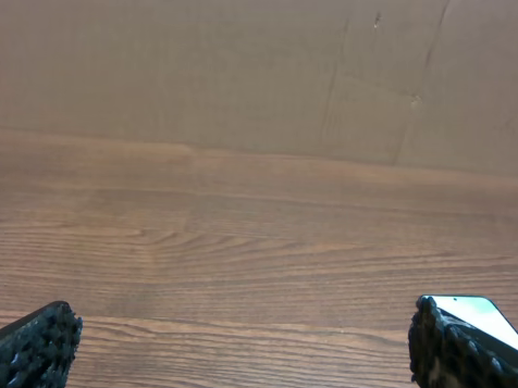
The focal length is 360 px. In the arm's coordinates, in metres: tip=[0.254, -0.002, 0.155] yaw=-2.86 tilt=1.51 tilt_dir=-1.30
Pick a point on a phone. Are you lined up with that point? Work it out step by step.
Phone: at (473, 309)
Going straight down, the gripper lands: below the picture
Gap right in the picture: about 0.234 m
Gap up in the picture: about 0.169 m
Picture right, in the arm's axes = (cos(yaw), sin(yaw)) = (cos(-2.86), sin(-2.86)) = (-0.961, -0.278)
Picture up, in the arm's axes = (-sin(yaw), cos(yaw)) = (0.278, -0.961)
Move = gap right * picture right + gap up * picture up = 0.234 * (-0.961, -0.278) + 0.169 * (0.278, -0.961) = (-0.178, -0.227) m
Goal = tip + move = (0.254, -0.002) + (-0.178, -0.227) = (0.076, -0.229) m
Length of the move = sqrt((-0.178)^2 + (-0.227)^2) = 0.288 m
Lined up (within 0.02 m)? 0.288 >= 0.02, so no
